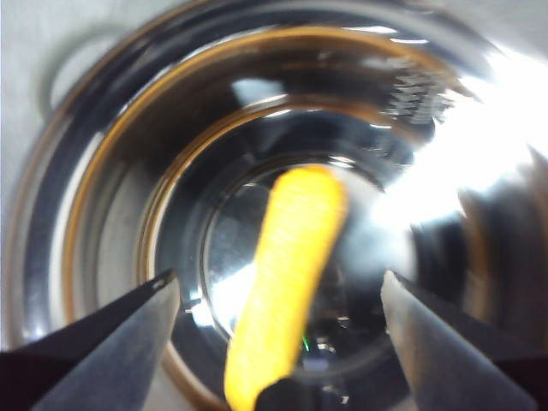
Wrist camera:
How far must the arm move sideways so the gripper is aligned with the corn near (287, 283)? Give it in cm.
0.3 cm to the right
vertical offset, wrist-cam image, gripper line to the corn near (287, 283)
Give it in cm.
2.9 cm down
what's the forward distance to the corn near (287, 283) from the fingertips along the tool axis
Give it in cm.
4.2 cm
